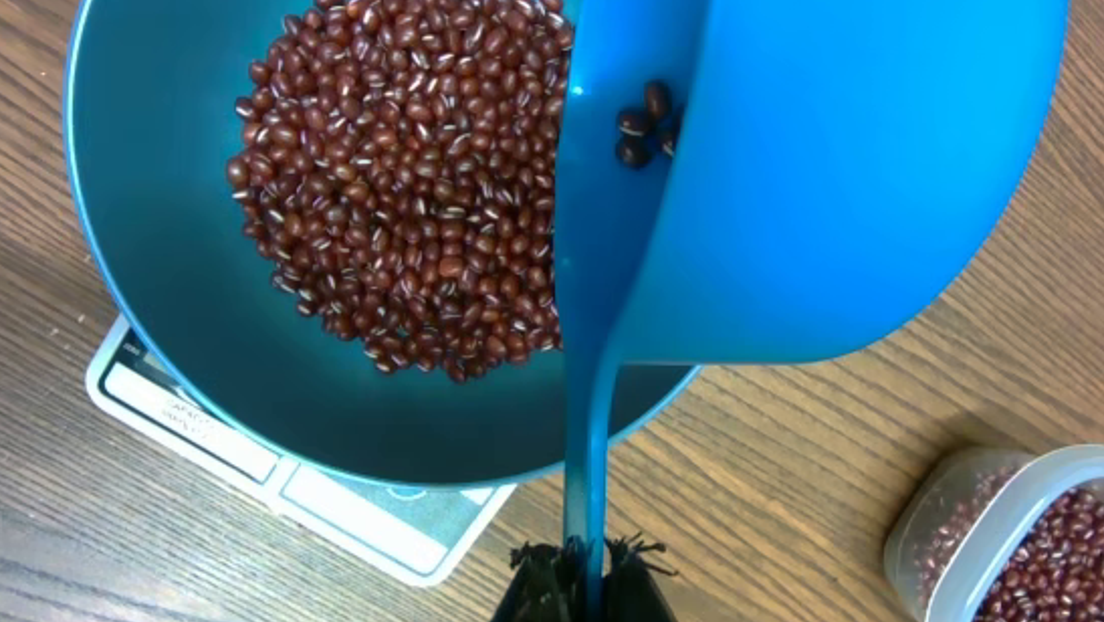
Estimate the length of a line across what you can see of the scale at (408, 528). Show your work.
Real size ≈ 15.2 cm
Edges: (87, 373), (473, 539)
Size in the image = √((473 − 87)² + (539 − 373)²) = 420 px
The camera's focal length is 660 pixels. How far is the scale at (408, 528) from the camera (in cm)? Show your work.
Depth = focal length × real size / size in the image = 660 × 15.2 / 420 = 23.9 cm
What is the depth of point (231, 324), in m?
0.18
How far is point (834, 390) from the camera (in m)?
0.29
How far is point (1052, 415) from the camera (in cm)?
31.4
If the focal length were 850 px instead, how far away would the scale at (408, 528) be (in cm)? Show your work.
Depth = focal length × real size / size in the image = 850 × 15.2 / 420 = 30.8 cm
